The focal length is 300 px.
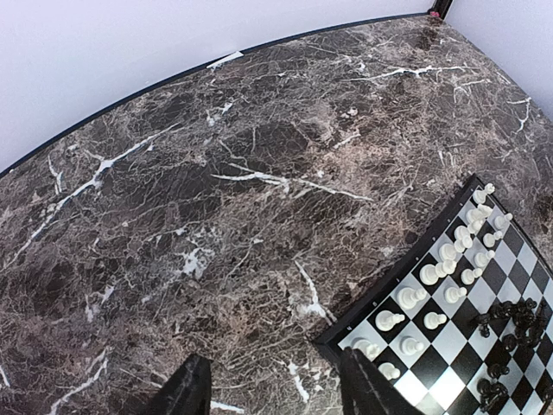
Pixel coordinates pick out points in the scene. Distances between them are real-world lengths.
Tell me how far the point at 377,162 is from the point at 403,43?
30.0 centimetres

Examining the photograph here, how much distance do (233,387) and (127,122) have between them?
32.3 cm

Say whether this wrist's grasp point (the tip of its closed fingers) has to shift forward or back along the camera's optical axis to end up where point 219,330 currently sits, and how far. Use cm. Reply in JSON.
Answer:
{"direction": "forward", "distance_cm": 15.0}

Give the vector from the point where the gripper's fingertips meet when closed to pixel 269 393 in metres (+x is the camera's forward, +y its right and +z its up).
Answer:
(0.127, -0.002, -0.104)

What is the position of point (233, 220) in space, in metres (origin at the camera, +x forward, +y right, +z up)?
(0.287, -0.034, -0.011)

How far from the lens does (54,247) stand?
0.865 feet

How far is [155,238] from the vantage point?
10.84 inches

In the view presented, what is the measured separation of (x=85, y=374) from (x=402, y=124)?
0.461 meters

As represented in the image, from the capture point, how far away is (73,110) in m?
0.340

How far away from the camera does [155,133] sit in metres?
0.329

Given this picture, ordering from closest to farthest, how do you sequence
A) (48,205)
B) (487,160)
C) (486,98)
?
1. (48,205)
2. (487,160)
3. (486,98)

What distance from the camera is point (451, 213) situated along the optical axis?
0.921 feet

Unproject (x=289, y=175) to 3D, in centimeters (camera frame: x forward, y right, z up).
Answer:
(31.1, 2.2, 3.5)

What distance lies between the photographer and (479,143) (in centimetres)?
35.2

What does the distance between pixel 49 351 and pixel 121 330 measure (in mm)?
92

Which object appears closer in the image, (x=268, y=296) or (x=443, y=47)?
(x=268, y=296)

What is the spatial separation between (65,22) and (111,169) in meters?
0.192

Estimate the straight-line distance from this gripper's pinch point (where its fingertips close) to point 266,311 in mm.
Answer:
163

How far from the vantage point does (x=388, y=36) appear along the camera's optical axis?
17.65 inches

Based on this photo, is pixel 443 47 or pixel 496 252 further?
pixel 443 47

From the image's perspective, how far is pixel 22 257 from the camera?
10.05 inches

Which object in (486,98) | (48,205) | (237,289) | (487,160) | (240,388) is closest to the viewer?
(240,388)

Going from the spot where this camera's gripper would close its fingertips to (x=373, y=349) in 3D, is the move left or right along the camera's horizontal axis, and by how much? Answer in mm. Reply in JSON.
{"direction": "right", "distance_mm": 81}

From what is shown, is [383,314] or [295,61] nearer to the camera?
[383,314]

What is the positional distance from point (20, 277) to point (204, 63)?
0.388 meters

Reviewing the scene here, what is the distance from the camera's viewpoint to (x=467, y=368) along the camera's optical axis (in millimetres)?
211

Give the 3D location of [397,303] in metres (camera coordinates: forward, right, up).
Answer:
(0.239, 0.114, -0.084)
